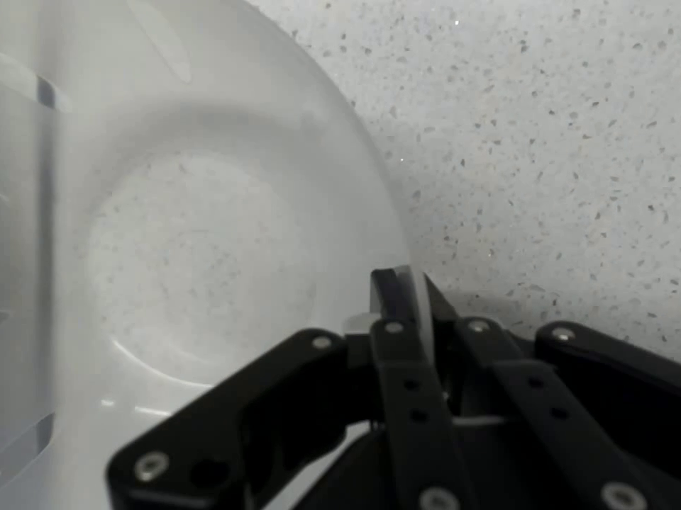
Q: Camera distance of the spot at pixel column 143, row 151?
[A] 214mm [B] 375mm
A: [A]
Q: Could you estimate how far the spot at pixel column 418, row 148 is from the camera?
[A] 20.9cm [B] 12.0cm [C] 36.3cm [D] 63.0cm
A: [A]
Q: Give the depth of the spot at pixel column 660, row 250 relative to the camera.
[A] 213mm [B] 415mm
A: [A]
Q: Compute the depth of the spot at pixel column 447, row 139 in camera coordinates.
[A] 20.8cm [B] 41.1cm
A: [A]
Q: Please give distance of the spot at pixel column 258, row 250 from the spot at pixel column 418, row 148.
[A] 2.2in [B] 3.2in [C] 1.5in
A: [B]
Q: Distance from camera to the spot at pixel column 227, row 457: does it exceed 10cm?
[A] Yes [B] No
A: [B]
